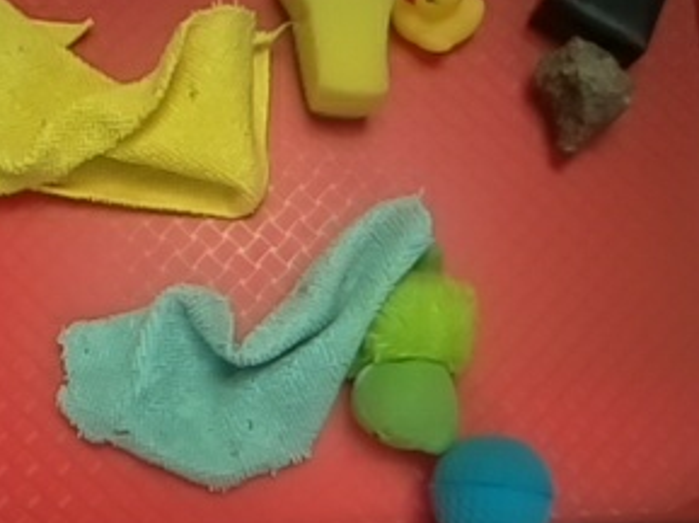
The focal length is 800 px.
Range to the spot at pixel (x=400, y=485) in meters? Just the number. 0.283
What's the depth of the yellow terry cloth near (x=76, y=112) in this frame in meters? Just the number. 0.265
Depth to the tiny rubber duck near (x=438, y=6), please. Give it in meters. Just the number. 0.302
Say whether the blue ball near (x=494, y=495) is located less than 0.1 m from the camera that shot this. no
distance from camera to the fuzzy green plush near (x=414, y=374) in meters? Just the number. 0.264
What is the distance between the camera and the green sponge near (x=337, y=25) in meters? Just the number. 0.286
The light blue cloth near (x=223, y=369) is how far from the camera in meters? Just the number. 0.268
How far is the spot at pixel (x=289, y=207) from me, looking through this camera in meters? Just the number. 0.299
